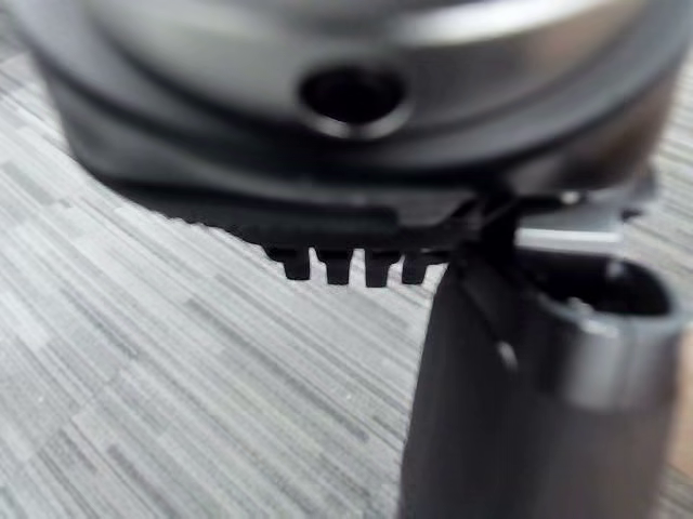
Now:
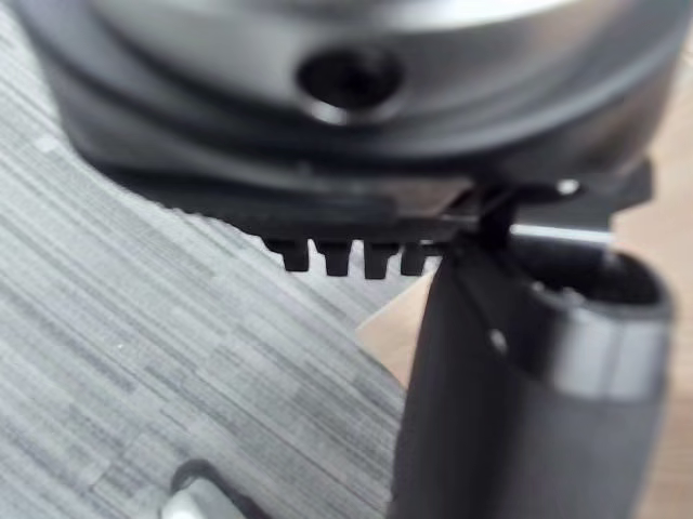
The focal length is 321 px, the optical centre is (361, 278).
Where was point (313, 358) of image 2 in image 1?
hidden
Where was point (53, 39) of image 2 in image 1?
moved
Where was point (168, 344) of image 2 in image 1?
[387, 395]
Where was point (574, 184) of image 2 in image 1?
moved
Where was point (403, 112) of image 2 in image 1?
moved
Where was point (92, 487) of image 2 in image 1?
out of view
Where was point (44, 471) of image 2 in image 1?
out of view
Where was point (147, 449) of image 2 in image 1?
[391, 500]
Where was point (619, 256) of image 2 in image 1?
on the gripper
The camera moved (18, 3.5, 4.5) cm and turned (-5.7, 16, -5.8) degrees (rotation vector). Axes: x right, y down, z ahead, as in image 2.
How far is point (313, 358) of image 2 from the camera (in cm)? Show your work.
Same point in image 1: hidden, so can't triangulate
Depth by eye: about 57.3 cm
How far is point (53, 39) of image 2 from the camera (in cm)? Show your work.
Same point in image 1: it moved, so can't triangulate
Depth by eye: about 4.0 cm
